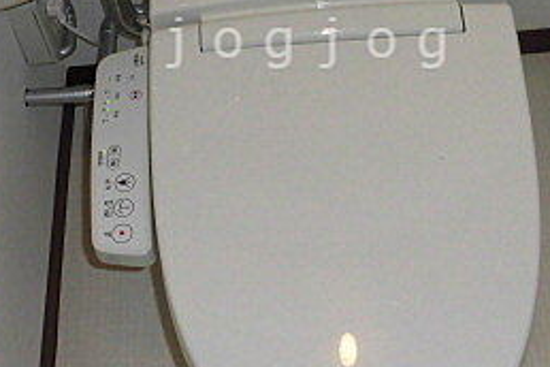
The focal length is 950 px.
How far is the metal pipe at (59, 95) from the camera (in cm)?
137.1
